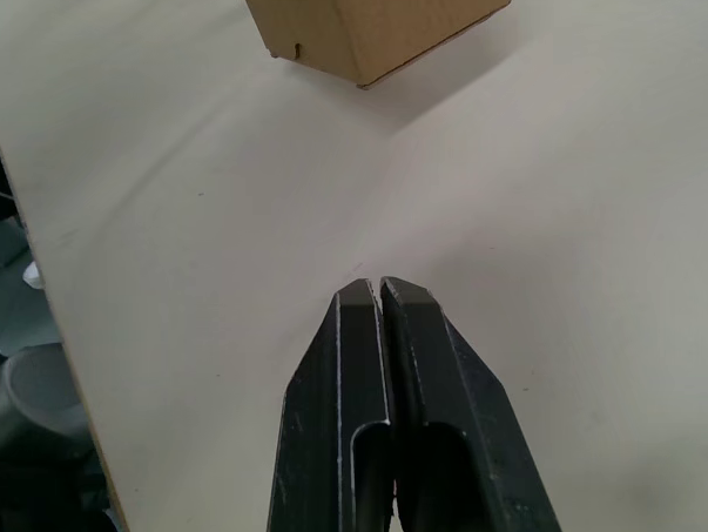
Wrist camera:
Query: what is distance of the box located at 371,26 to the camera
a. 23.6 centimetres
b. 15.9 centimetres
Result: b
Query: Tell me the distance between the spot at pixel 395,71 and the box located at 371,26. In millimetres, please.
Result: 22 millimetres
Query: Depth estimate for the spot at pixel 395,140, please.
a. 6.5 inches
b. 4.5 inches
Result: a
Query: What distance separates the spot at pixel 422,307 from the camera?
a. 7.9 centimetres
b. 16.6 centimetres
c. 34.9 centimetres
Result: a
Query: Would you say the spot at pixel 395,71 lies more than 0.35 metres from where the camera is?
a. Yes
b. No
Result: b
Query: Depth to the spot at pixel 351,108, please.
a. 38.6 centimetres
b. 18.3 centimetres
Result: b
